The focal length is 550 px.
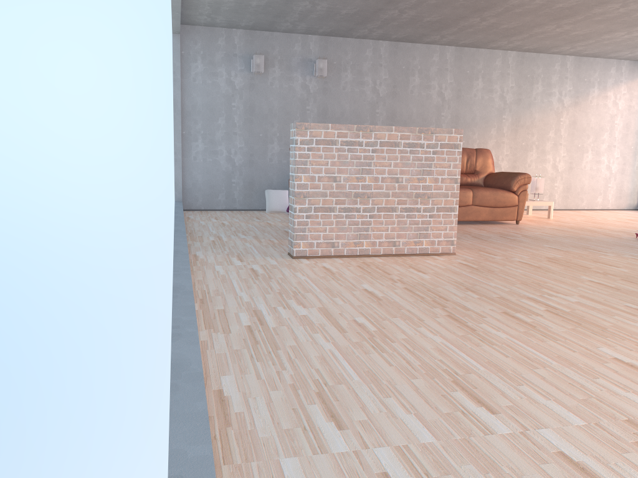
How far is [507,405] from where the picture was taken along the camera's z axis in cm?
186

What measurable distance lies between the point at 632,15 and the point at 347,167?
4340mm

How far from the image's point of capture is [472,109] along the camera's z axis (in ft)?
27.9

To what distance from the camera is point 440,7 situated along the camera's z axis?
6.15 metres

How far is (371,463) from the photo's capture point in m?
1.49

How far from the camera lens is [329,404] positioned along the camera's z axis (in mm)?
1832

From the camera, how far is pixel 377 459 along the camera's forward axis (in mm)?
1509

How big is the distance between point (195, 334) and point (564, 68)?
8.57 metres

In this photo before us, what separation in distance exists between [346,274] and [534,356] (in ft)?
5.50

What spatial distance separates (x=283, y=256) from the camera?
447cm

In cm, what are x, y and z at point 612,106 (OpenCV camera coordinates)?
(485, -218, 912)

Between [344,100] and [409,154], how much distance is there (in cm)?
377

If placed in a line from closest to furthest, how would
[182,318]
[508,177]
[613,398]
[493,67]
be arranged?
[613,398], [182,318], [508,177], [493,67]

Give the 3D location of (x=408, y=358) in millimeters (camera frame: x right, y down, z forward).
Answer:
(367, 492, 2268)

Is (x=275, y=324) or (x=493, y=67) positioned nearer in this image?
(x=275, y=324)

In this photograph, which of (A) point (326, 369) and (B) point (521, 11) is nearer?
(A) point (326, 369)

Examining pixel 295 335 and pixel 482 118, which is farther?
pixel 482 118

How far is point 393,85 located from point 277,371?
6746 mm

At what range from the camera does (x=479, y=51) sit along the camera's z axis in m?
8.39

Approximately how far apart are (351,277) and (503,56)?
6234mm

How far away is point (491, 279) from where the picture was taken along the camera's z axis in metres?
3.79

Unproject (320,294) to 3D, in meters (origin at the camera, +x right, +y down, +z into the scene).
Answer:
(0.01, 0.33, 3.28)

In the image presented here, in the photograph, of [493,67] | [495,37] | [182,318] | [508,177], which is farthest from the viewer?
[493,67]
